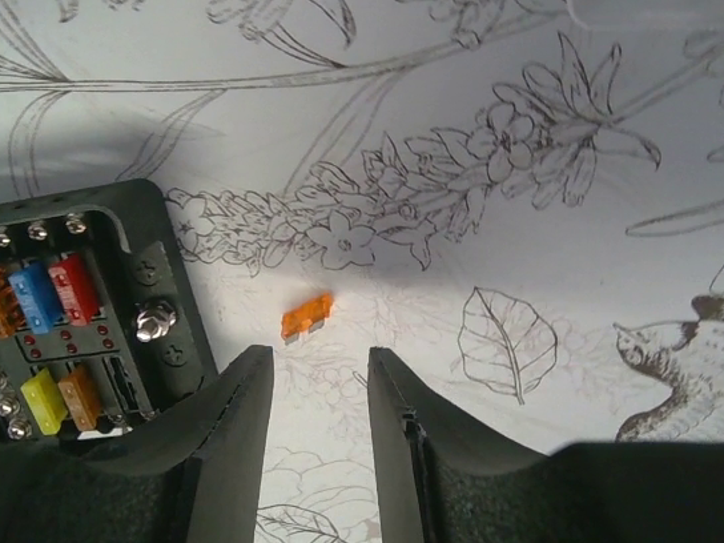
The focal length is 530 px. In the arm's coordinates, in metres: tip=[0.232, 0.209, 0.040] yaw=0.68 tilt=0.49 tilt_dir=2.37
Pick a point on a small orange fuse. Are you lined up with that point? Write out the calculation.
Small orange fuse: at (306, 318)
Spot straight below the gripper: (316, 314)
Error right in the picture ≈ -0.003 m
Error up in the picture ≈ -0.001 m
Picture right, in the arm's axes = (cos(yaw), sin(yaw)) = (cos(0.68), sin(0.68)) = (0.778, 0.629)
Picture up, in the arm's axes = (-sin(yaw), cos(yaw)) = (-0.629, 0.778)
Move = error right · picture right + error up · picture up = -0.003 · (0.778, 0.629) + (-0.001) · (-0.629, 0.778) = (-0.002, -0.003) m
Target = tip + move = (0.232, 0.209) + (-0.002, -0.003) = (0.230, 0.206) m
Distance to move = √((-0.002)² + (-0.003)²) = 0.004 m
Lined up (within 0.02 m)? 0.004 < 0.02, so yes
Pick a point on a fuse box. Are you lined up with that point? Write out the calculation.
Fuse box: at (59, 296)
Spot straight below the gripper: (316, 314)
Error right in the picture ≈ -0.073 m
Error up in the picture ≈ 0.016 m
Picture right, in the arm's axes = (cos(yaw), sin(yaw)) = (cos(0.68), sin(0.68)) = (0.778, 0.629)
Picture up, in the arm's axes = (-sin(yaw), cos(yaw)) = (-0.629, 0.778)
Move = error right · picture right + error up · picture up = -0.073 · (0.778, 0.629) + 0.016 · (-0.629, 0.778) = (-0.067, -0.033) m
Target = tip + move = (0.232, 0.209) + (-0.067, -0.033) = (0.165, 0.176) m
Distance to move = √((-0.067)² + (-0.033)²) = 0.075 m
Lined up (within 0.02 m)? 0.075 ≥ 0.02, so no
